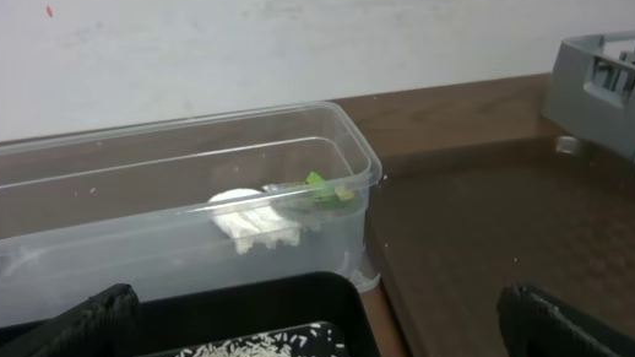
Operator: What's the as-the-crow-flies distance from point x=625, y=189 to point x=430, y=101 in mm?
Robot: Roughly 279 millimeters.
Operator: How much farther off is point x=430, y=101 than point x=22, y=349 in mm?
Robot: Roughly 531 millimeters.
Operator: Can you tell how far point x=68, y=232 is from the camera in mm?
Robot: Roughly 229 millimeters.
Operator: What's the z-distance of point x=23, y=48 from the camera in mm?
Robot: Roughly 500 millimeters.
Operator: Is the separation between point x=85, y=299 and the camera under 160 millimeters?
Robot: Nope.
Operator: Is point x=536, y=15 out past 400 millimeters from the camera?
Robot: Yep.
Operator: At what distance from the camera does point x=625, y=189 appear in mm?
Robot: Roughly 387 millimeters.
